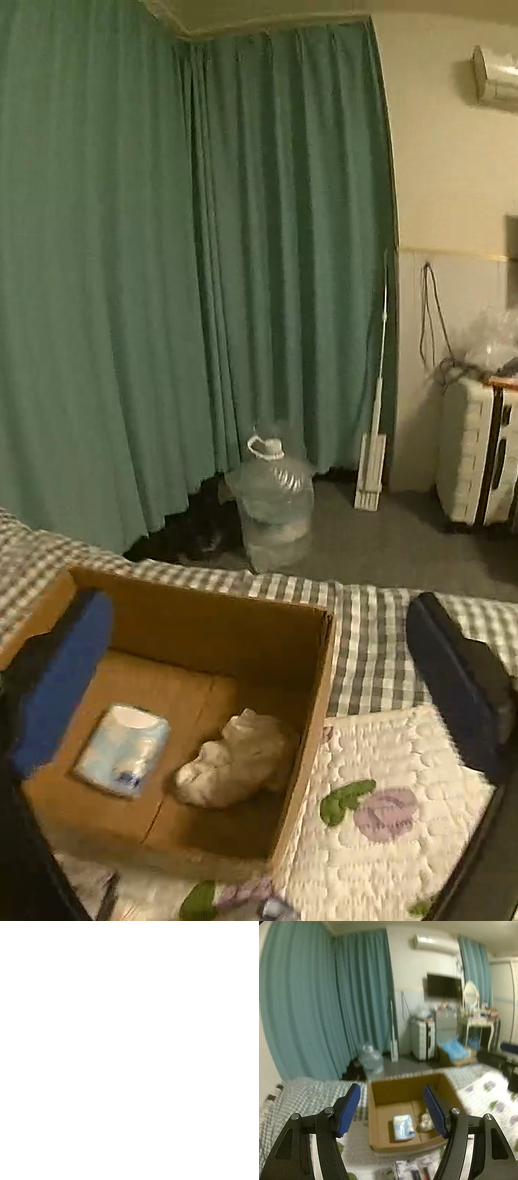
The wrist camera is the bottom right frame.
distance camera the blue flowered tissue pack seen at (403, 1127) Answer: Around 11.0 inches
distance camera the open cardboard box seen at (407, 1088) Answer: Around 14.1 inches
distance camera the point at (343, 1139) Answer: Around 10.2 inches
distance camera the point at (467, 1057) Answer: Around 56.1 inches
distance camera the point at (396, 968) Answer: Around 67.7 inches
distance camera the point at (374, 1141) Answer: Around 7.8 inches
